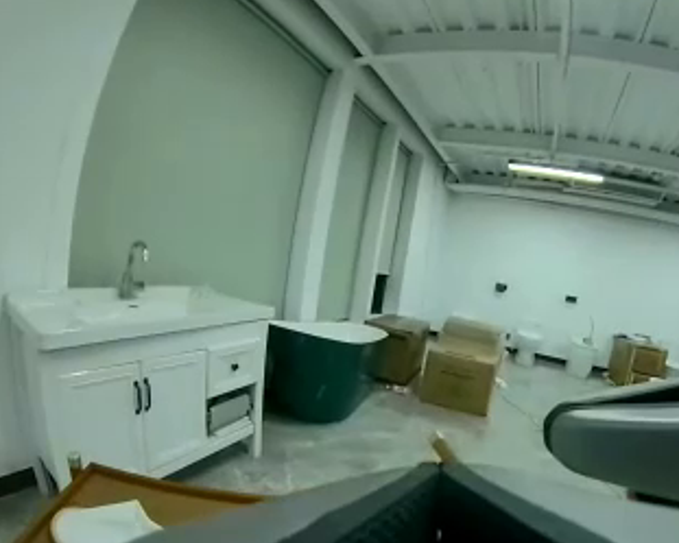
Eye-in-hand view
When the point at x=444, y=197 and the point at x=420, y=201 are compared by camera distance, the farther is the point at x=444, y=197.
Measured from the camera, the point at x=313, y=70 is 8 feet away.
From where the picture was taken, the point at x=180, y=131 is about 5 feet away.
Measured point to point, the point at x=167, y=210 and the point at x=608, y=118 are 11 feet apart.
The depth of the point at x=167, y=210 is 6 feet.
Between the point at x=588, y=452 and the point at x=608, y=118, the greater distance from the camera belongs to the point at x=608, y=118.
